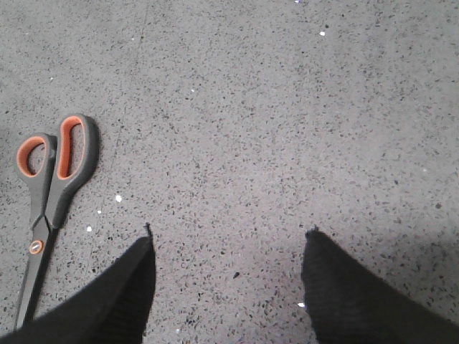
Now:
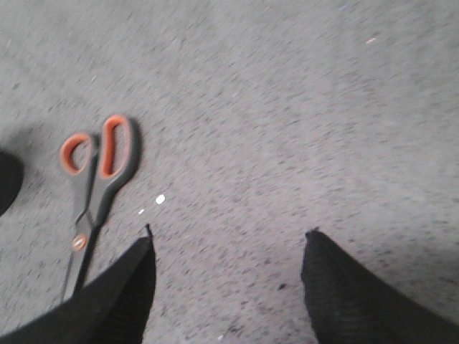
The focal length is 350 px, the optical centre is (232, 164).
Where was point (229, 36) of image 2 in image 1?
[186, 32]
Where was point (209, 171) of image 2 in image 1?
[167, 167]
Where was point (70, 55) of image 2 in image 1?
[28, 56]
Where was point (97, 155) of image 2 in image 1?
[54, 157]
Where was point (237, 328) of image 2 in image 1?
[194, 320]
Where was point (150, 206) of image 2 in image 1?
[108, 206]
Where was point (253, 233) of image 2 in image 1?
[210, 225]
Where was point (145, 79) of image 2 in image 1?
[104, 77]
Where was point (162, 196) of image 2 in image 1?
[120, 195]
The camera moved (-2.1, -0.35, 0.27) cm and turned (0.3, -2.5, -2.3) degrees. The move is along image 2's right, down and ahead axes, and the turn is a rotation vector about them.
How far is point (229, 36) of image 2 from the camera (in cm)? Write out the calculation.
Same point in image 1: (186, 32)
Lens distortion: small
Corrected for the turn = (186, 32) rotated by (-0.3, 2.5, 2.3) degrees = (207, 33)
Shift in x = 207 - 229 = -22 px
Pixels from centre = 207 - 232 = -25 px
Depth = (focal length * move right - pixels from centre * move ahead) / shift = (350 * (-2.1) - (-25) * 0.27) / (-22) = (-735 - (-6.75)) / (-22) = -728.25 / (-22) = 33.1 cm
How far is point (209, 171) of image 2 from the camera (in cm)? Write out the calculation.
Same point in image 1: (167, 167)
Lens distortion: small
Corrected for the turn = (167, 167) rotated by (-0.3, 2.5, 2.3) degrees = (183, 167)
Shift in x = 183 - 209 = -26 px
Pixels from centre = 183 - 232 = -49 px
Depth = (focal length * move right - pixels from centre * move ahead) / shift = (350 * (-2.1) - (-49) * 0.27) / (-26) = (-735 - (-13.23)) / (-26) = -721.77 / (-26) = 27.8 cm
